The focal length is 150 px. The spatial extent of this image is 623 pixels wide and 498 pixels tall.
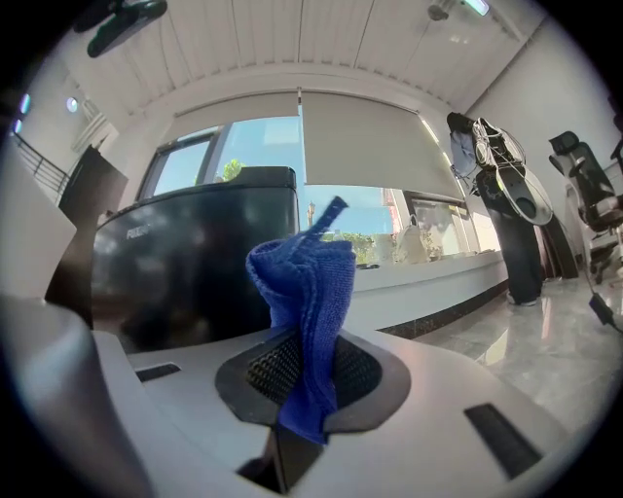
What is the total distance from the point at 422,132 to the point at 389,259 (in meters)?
1.93

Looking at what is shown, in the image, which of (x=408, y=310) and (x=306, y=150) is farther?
(x=306, y=150)

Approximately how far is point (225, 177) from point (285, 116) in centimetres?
85.5

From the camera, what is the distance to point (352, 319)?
0.62 meters

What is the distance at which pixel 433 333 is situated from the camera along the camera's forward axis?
60.4cm

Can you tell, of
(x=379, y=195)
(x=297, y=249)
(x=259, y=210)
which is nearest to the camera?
(x=297, y=249)

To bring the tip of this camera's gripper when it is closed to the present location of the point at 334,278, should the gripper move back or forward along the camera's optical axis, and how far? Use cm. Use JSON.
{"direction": "back", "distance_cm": 2.3}

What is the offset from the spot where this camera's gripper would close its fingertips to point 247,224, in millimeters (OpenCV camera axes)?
(-62, -80, 34)

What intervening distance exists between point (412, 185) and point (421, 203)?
0.30 meters

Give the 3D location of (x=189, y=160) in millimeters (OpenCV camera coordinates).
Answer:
(-1291, -928, 1088)

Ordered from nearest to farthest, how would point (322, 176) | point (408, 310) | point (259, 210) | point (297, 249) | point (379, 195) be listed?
point (297, 249) → point (259, 210) → point (408, 310) → point (322, 176) → point (379, 195)

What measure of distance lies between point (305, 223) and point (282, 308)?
3.249ft

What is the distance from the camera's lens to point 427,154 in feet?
4.03

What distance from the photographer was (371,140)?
3.809 feet

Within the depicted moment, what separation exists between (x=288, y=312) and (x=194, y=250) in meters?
0.12

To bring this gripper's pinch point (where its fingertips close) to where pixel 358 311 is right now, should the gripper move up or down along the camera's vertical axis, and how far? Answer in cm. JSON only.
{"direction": "down", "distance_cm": 22.6}

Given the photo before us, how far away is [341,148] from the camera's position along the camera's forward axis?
1099 mm

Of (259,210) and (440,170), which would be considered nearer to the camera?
(259,210)

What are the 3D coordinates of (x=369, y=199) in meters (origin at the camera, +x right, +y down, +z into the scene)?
(0.459, -0.429, 1.173)

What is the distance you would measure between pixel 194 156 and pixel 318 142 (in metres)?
1.27

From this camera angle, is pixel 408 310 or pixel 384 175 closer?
pixel 408 310

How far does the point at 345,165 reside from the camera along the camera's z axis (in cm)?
106.0

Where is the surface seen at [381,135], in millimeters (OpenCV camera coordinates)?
(667, -1166, 1196)

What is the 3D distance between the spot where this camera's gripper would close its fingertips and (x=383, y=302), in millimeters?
655

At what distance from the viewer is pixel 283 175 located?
0.16 metres

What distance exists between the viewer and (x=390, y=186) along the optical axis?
1.07m

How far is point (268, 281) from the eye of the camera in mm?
97
